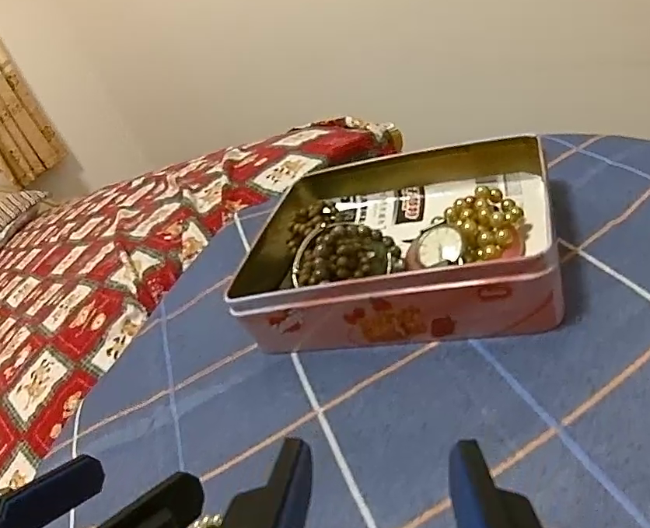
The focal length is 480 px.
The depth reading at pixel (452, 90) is 139.0cm.
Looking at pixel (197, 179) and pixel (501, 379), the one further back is pixel (197, 179).
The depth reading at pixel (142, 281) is 48.7cm.
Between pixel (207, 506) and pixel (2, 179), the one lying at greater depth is pixel (2, 179).
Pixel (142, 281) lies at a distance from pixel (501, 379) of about 39.4cm.
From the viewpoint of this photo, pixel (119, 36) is 190.0cm away.
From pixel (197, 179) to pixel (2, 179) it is 173.5cm.
